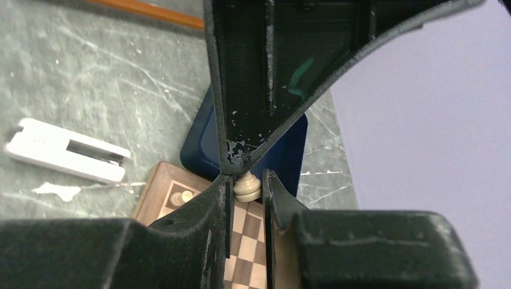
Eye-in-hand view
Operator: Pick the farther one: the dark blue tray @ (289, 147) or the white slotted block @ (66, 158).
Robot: The dark blue tray.
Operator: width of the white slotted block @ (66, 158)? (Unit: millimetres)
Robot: 42 millimetres.
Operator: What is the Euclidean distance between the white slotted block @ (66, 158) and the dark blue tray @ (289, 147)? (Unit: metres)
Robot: 0.35 metres.
